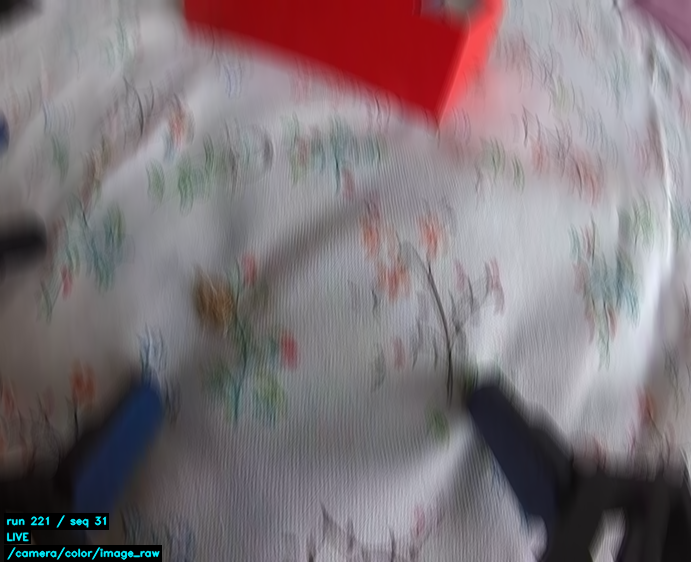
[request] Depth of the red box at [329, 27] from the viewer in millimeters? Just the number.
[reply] 146
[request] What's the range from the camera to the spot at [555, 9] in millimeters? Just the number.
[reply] 232
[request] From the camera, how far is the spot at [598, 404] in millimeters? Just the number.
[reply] 107
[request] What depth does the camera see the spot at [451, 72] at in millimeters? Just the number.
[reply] 135
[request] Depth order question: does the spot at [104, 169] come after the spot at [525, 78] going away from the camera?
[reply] no
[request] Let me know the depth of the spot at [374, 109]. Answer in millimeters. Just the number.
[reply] 162
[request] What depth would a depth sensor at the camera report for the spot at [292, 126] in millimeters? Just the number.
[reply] 149
